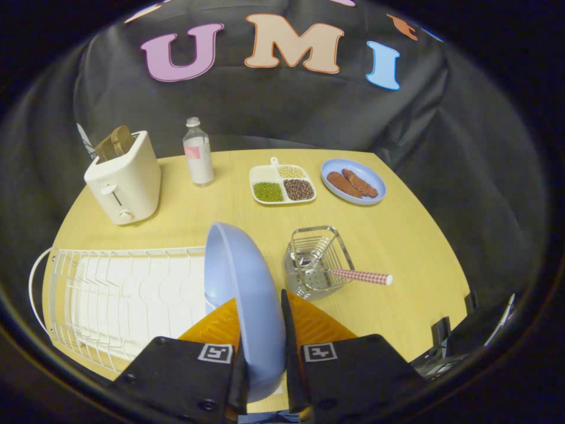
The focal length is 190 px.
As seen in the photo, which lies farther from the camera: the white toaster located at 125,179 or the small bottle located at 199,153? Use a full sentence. Between the white toaster located at 125,179 and the small bottle located at 199,153, the one lying at greater depth is the small bottle.
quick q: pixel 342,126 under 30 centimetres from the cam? no
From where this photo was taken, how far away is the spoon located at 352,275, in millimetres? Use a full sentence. Seen from the camera, the spoon located at 352,275 lies at a depth of 215 millimetres.
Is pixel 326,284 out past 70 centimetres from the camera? no
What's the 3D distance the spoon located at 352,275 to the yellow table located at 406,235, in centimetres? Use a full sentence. The spoon located at 352,275 and the yellow table located at 406,235 are 34.6 centimetres apart.
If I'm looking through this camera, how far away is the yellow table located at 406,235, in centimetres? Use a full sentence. The yellow table located at 406,235 has a depth from the camera of 44.7 centimetres.
